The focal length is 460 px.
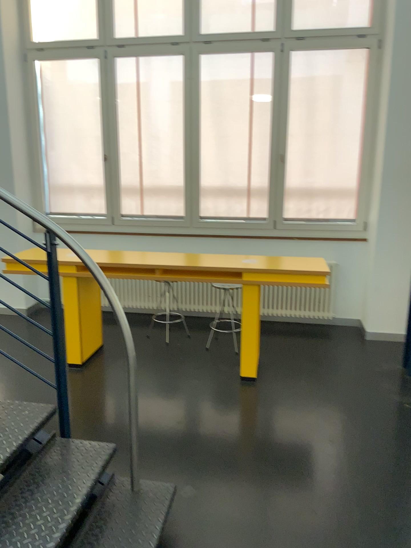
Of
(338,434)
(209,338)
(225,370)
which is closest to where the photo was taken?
(338,434)

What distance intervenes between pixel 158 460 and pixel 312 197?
3.13m

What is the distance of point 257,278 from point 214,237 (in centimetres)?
166

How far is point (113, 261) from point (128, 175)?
1.64 meters

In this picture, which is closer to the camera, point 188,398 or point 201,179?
point 188,398

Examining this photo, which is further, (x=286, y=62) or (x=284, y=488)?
(x=286, y=62)

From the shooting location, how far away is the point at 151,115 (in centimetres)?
482

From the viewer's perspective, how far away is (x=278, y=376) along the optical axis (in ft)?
11.7

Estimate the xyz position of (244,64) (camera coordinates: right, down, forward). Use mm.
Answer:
(391, -2024, 4531)

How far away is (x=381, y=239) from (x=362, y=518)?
2620 millimetres

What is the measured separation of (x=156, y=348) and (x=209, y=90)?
264 centimetres

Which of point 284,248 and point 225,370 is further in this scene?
point 284,248

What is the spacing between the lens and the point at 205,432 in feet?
9.16

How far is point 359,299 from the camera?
15.2 ft

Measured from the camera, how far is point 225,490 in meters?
2.29

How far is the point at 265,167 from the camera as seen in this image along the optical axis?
4.73 meters

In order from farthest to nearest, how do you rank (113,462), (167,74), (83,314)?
(167,74) > (83,314) > (113,462)

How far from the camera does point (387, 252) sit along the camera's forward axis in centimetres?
413

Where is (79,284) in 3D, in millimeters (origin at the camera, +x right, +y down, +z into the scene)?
(-1050, 140, 3816)

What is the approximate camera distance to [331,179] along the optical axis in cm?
461

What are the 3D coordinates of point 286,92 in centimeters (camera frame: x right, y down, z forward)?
(82, -174, 452)

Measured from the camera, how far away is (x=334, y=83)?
443cm

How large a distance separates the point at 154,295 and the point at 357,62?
120 inches
